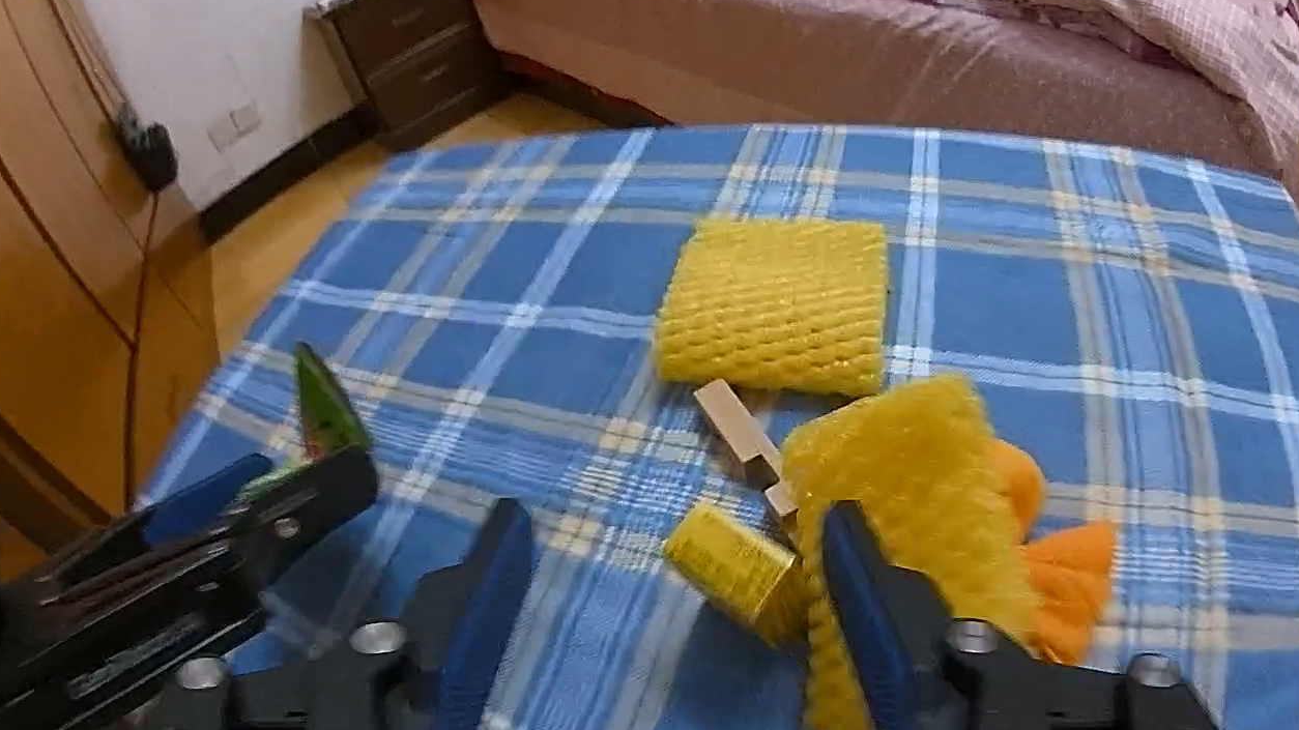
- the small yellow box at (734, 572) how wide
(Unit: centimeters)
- I'd put it at 1.8 cm.
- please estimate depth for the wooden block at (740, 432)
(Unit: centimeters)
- Somewhere near 18.8 cm.
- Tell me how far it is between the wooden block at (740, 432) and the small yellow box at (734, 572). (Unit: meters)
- roughly 0.065 m
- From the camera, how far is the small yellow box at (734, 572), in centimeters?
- The small yellow box at (734, 572) sits about 12.6 cm away.
